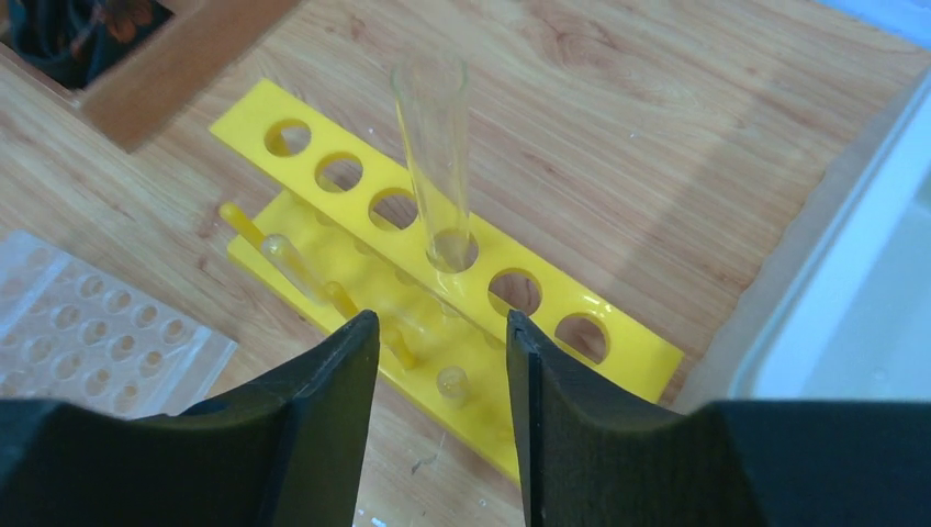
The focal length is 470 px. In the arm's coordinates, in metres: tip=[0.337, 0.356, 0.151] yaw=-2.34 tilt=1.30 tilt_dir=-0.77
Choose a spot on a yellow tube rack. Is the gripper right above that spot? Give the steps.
Yellow tube rack: at (470, 345)
Spot straight below the gripper: (449, 386)
Gap right in the image ≈ 0.012 m
Gap up in the image ≈ 0.022 m
Image right, in the arm's axes = (cos(yaw), sin(yaw)) = (cos(-2.34), sin(-2.34)) = (-0.696, -0.718)
Image up, in the arm's axes = (-sin(yaw), cos(yaw)) = (0.718, -0.696)
Move = gap right * image right + gap up * image up = 0.012 * (-0.696, -0.718) + 0.022 * (0.718, -0.696) = (0.007, -0.024) m
Goal = tip + move = (0.337, 0.356) + (0.007, -0.024) = (0.344, 0.332) m
Length of the move = sqrt(0.007^2 + (-0.024)^2) = 0.025 m
Lined up (within 0.02 m)? 0.025 >= 0.02, so no
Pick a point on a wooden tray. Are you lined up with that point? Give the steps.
Wooden tray: at (146, 87)
Spot straight below the gripper: (449, 386)
Gap right in the image ≈ -0.201 m
Gap up in the image ≈ 0.187 m
Image right, in the arm's axes = (cos(yaw), sin(yaw)) = (cos(-2.34), sin(-2.34)) = (-0.696, -0.718)
Image up, in the arm's axes = (-sin(yaw), cos(yaw)) = (0.718, -0.696)
Move = gap right * image right + gap up * image up = -0.201 * (-0.696, -0.718) + 0.187 * (0.718, -0.696) = (0.274, 0.014) m
Goal = tip + move = (0.337, 0.356) + (0.274, 0.014) = (0.611, 0.370) m
Length of the move = sqrt(0.274^2 + 0.014^2) = 0.274 m
Lined up (within 0.02 m)? 0.274 >= 0.02, so no
